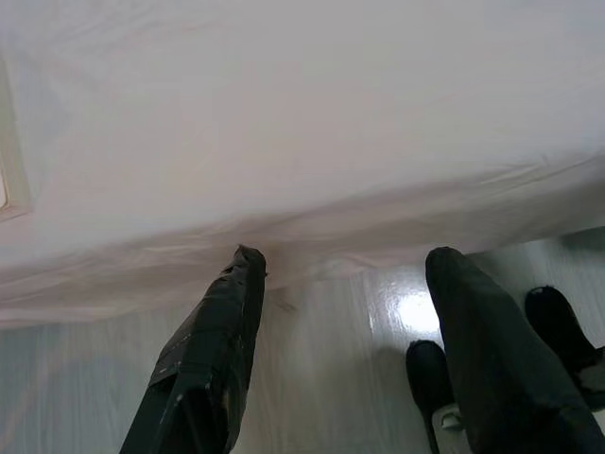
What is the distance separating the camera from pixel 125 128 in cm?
25.3

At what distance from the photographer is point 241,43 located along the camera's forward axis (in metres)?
0.249

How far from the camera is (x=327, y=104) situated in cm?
23.3

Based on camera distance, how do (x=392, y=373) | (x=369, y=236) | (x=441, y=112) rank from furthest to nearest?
(x=392, y=373), (x=369, y=236), (x=441, y=112)

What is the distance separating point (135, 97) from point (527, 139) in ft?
0.809

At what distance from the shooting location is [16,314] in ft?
1.180

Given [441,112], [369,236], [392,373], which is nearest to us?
[441,112]

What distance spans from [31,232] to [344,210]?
0.208m

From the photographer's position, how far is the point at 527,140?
0.218 metres

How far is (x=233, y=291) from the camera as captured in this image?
0.078 metres

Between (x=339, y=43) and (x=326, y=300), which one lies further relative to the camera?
(x=326, y=300)

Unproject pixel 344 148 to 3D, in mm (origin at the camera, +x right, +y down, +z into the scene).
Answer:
(24, -46, 227)

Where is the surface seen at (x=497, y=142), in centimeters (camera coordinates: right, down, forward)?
(11.1, -4.8, 21.8)

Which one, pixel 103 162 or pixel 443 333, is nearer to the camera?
pixel 443 333

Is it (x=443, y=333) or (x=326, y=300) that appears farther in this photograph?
(x=326, y=300)

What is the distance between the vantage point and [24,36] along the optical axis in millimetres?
278

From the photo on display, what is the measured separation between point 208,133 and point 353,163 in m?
0.093

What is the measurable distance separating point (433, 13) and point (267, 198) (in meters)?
0.151

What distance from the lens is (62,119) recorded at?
26.1 centimetres

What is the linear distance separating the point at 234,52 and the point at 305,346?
0.508 m

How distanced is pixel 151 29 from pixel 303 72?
0.114 m

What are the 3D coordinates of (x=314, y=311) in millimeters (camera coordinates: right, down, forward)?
(17, 145, 651)

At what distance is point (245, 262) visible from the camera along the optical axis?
0.311ft
